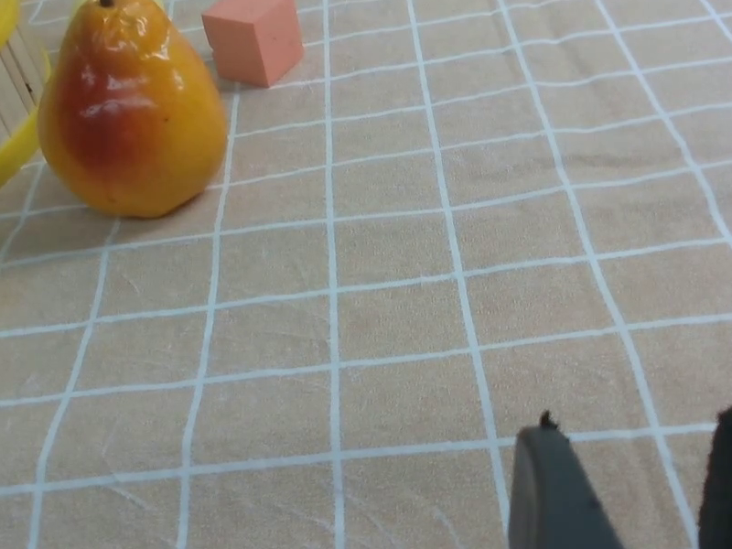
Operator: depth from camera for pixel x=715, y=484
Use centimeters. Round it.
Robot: 11 centimeters
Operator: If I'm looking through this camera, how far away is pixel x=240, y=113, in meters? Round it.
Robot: 0.41 meters
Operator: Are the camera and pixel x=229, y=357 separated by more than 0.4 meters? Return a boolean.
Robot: False
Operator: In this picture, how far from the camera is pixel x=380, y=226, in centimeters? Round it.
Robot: 33 centimeters
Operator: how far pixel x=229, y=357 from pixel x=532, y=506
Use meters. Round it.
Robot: 0.21 meters
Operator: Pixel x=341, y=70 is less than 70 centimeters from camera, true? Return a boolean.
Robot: True
